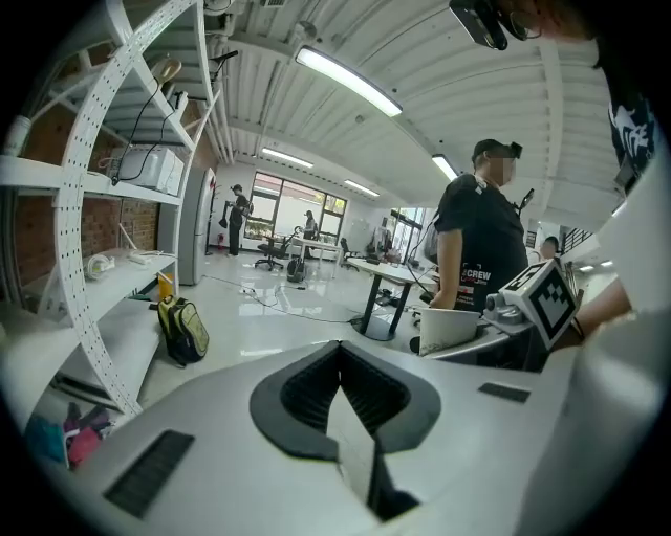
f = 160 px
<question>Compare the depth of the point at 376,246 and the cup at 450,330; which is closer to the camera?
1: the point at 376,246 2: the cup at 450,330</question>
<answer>2</answer>
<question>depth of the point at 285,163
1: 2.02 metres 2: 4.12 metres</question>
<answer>2</answer>
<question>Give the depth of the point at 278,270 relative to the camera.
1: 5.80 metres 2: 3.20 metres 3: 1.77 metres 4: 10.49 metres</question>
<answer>2</answer>
